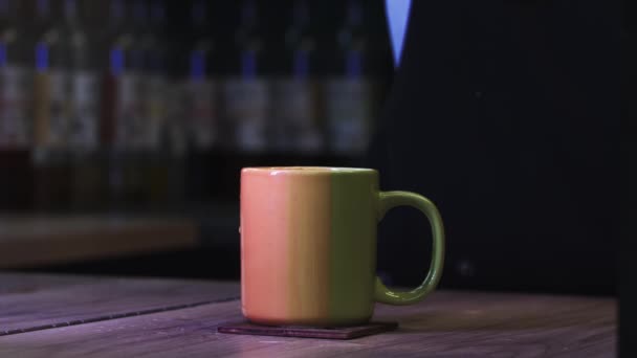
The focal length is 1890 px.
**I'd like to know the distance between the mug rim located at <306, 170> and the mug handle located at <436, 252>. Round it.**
9 cm.

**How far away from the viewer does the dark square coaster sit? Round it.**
110 cm.

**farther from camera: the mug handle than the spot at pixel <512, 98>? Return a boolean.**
False

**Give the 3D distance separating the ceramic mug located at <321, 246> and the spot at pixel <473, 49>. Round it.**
39 cm.

